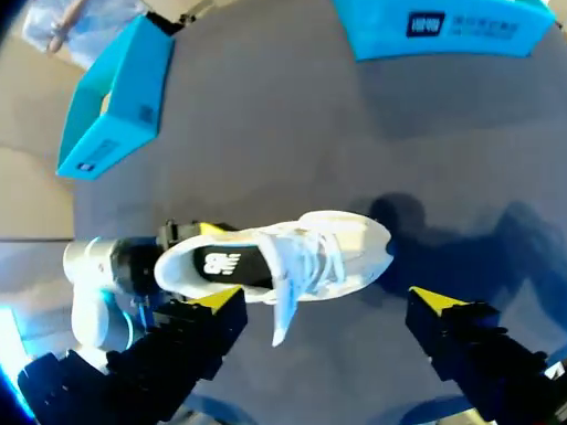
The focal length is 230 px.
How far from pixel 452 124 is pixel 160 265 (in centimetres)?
42.5

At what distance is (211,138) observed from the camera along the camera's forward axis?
370mm

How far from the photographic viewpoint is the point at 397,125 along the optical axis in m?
0.27

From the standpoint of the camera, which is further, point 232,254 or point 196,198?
point 196,198

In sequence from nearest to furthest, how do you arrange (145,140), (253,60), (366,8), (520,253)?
1. (366,8)
2. (520,253)
3. (253,60)
4. (145,140)

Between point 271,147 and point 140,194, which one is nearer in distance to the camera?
point 271,147

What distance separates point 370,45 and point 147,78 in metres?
0.45

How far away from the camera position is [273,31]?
1.132 feet

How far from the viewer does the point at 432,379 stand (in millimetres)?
239

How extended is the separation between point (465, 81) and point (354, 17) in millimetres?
204

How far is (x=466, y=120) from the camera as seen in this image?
0.774 feet

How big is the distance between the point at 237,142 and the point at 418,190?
0.28m

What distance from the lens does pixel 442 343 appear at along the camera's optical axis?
0.06 meters

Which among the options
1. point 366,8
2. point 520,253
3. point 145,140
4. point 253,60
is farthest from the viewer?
point 145,140

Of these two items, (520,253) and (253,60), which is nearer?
(520,253)

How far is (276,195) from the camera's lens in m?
0.33

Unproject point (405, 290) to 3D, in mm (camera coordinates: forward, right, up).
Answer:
(265, 157, -107)

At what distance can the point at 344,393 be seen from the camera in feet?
0.94

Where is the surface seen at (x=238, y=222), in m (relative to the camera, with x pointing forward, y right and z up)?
(0.346, -0.068, -0.015)

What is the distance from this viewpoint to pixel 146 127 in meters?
0.39

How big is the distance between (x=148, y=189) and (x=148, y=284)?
0.766 feet

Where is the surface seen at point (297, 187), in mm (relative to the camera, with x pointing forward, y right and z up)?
(316, 19, 35)

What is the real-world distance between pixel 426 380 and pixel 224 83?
2.004 feet
